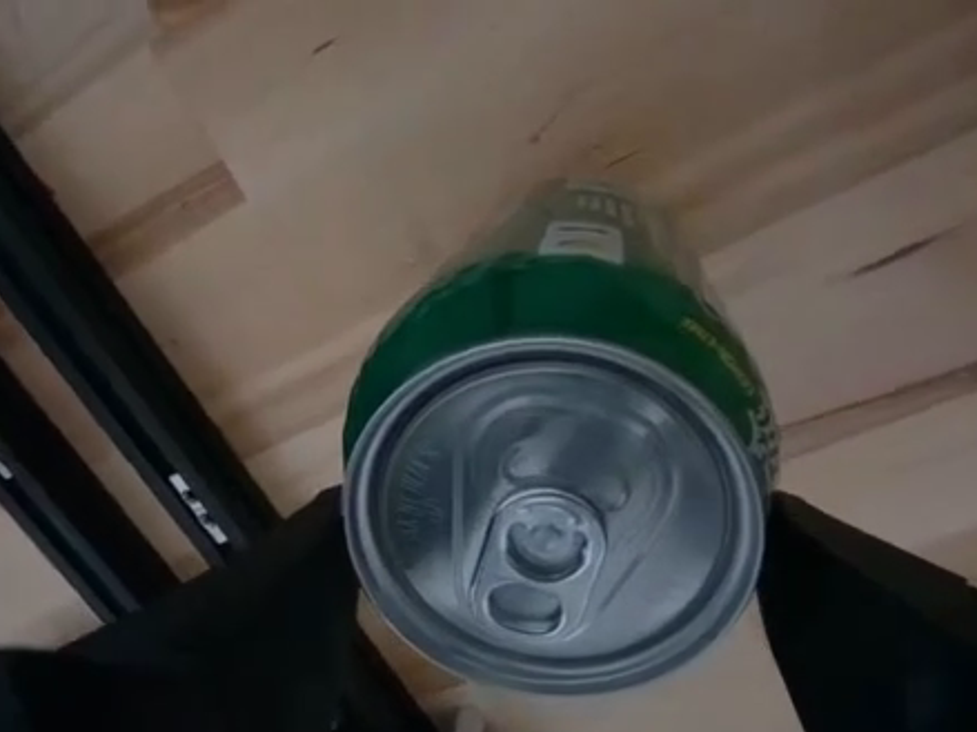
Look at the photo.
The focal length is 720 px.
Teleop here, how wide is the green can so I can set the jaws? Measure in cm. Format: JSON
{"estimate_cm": 6.0}
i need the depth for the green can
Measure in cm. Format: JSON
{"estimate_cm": 9.1}
